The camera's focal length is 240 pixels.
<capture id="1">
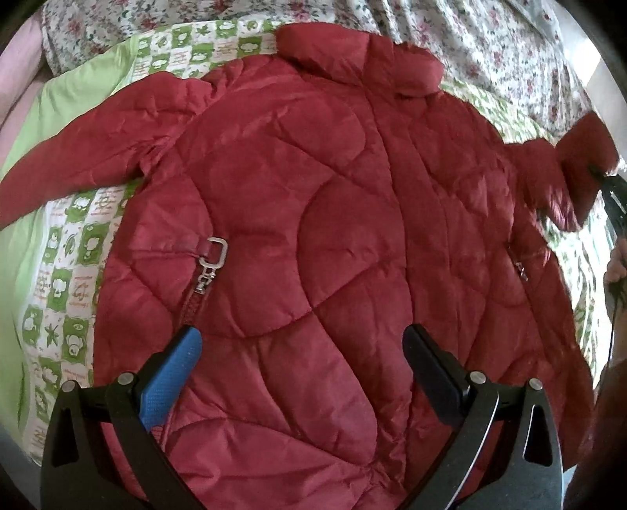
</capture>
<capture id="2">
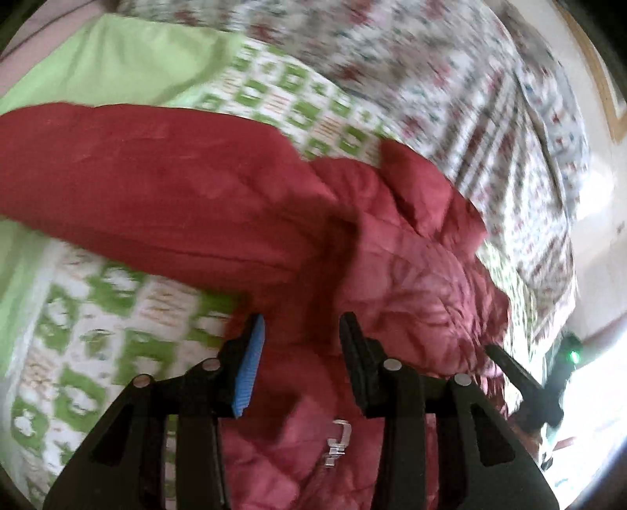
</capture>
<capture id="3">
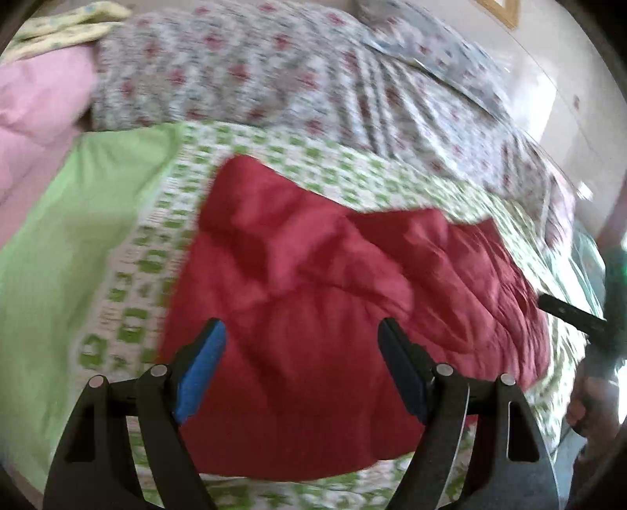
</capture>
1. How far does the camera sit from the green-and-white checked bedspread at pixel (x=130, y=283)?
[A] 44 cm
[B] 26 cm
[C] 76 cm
[B]
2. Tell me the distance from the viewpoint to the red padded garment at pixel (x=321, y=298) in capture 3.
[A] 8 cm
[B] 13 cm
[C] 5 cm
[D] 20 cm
[D]
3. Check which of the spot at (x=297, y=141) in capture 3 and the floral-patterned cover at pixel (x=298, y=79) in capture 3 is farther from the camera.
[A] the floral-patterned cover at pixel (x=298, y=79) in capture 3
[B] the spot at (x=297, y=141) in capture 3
[B]
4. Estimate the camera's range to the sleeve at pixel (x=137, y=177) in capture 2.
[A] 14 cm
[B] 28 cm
[A]
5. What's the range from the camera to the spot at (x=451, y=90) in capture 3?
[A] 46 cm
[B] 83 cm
[A]
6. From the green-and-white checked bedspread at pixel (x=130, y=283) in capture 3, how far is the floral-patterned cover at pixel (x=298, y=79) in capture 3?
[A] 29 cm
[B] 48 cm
[B]
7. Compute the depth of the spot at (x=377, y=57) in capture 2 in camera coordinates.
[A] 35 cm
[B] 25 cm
[B]
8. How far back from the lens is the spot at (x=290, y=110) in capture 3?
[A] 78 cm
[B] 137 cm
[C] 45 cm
[C]
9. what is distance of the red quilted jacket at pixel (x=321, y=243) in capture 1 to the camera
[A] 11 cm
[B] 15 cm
[B]
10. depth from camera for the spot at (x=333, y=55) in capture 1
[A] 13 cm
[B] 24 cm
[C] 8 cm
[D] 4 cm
[B]
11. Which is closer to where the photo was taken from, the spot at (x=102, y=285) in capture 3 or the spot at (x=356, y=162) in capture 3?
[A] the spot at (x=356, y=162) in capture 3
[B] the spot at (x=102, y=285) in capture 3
[B]
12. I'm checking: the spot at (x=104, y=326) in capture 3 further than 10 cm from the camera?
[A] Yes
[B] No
[A]
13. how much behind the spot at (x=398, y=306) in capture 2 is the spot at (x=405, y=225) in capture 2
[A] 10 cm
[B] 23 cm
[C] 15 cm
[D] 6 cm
[A]
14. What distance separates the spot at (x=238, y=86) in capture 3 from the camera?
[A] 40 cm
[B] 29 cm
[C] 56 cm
[A]
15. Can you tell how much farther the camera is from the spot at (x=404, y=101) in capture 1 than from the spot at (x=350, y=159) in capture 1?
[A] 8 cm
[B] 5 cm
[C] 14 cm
[B]
